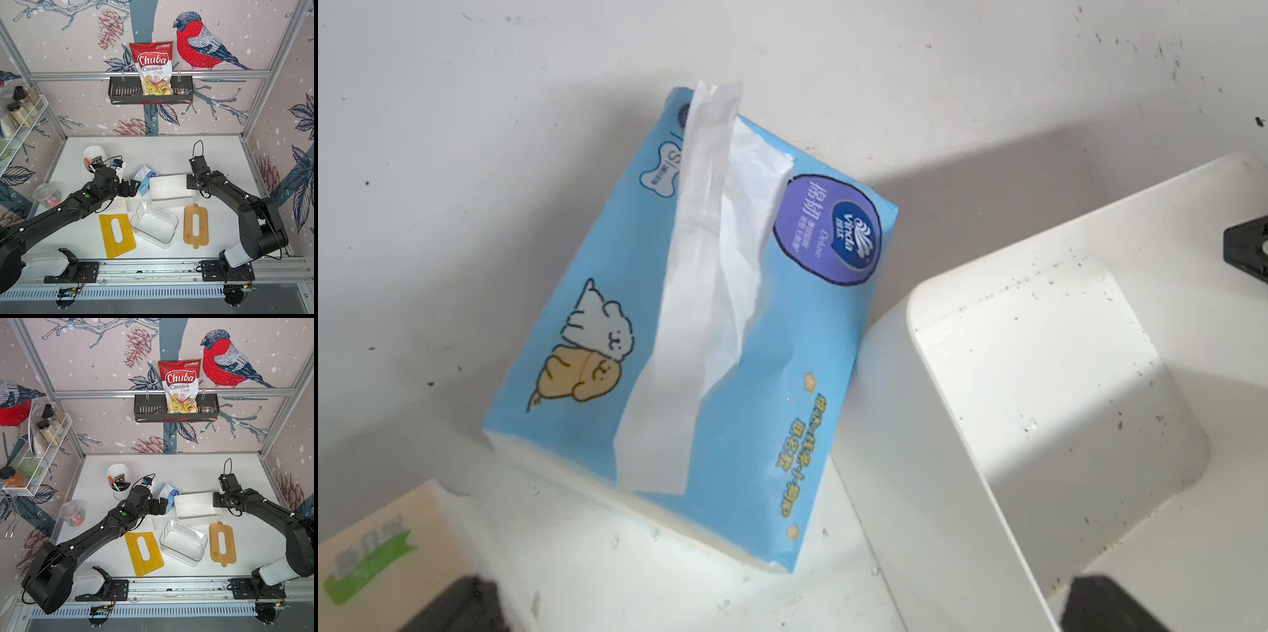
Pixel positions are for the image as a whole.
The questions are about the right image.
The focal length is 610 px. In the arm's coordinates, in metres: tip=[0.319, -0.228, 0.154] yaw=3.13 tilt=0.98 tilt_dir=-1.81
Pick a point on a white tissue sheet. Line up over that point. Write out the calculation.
White tissue sheet: at (695, 289)
Where the gripper would land: (657, 595)
Error right in the picture ≈ -0.010 m, ignoring height (the point only appears right of the landing spot because of the viewpoint)
Error up in the picture ≈ 0.069 m
Picture right, in the arm's axes = (cos(yaw), sin(yaw)) = (cos(3.13), sin(3.13)) = (-1.000, 0.012)
Picture up, in the arm's axes = (-sin(yaw), cos(yaw)) = (-0.012, -1.000)
Move = error right × picture right + error up × picture up = -0.010 × (-1.000, 0.012) + 0.069 × (-0.012, -1.000) = (0.009, -0.069) m
Goal = tip + move = (0.319, -0.228) + (0.009, -0.069) = (0.328, -0.297) m
Distance to move = √(0.009² + (-0.069)²) = 0.070 m
Lined up to begin with (within 0.02 m)? 0.070 ≥ 0.02, so no
